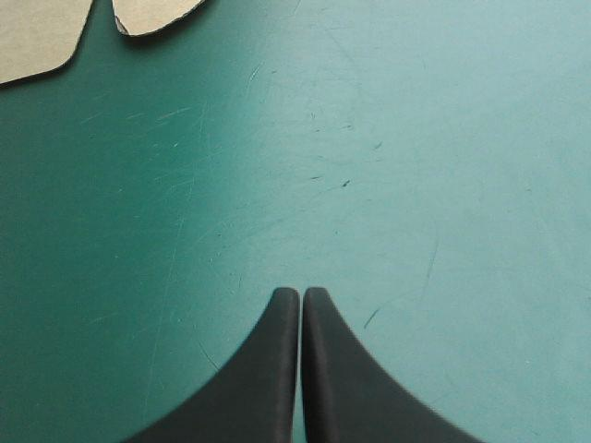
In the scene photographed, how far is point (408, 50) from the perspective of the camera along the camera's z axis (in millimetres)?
310

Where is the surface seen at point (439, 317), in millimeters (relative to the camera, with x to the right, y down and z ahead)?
(72, 59, 229)

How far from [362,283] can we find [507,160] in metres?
0.113

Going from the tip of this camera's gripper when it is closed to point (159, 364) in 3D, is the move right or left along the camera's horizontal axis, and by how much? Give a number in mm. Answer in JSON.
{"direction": "left", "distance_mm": 69}

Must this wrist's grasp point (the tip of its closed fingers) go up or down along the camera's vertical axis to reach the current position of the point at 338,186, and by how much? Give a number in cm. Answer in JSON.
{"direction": "up", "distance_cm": 4.0}

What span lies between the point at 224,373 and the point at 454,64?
0.279 meters

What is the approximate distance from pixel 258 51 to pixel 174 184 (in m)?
0.114

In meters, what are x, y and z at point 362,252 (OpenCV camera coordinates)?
(0.037, 0.029, 0.248)

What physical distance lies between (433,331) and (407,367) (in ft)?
0.072

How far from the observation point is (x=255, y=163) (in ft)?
0.916

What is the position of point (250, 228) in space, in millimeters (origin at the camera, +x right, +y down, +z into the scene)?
(-25, 16, 260)

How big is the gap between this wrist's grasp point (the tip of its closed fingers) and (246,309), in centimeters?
12.3

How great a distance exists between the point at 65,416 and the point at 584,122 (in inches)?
12.80

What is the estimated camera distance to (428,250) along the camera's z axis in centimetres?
24.5

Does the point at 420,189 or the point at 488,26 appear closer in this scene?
the point at 420,189

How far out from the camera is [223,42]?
32.7 cm

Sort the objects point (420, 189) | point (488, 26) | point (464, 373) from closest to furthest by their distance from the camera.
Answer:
point (464, 373), point (420, 189), point (488, 26)

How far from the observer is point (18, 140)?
30.1 cm

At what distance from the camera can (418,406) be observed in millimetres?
70

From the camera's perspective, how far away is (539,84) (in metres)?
0.288

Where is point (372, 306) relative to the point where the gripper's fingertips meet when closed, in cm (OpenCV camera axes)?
(3.9, 2.3, 11.2)

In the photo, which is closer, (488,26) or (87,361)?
(87,361)

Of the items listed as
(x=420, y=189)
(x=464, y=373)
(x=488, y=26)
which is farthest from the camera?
(x=488, y=26)

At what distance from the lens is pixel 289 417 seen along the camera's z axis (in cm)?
6.7

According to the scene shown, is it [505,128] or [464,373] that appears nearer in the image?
[464,373]

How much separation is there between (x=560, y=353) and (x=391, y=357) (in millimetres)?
78

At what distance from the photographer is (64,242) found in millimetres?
266
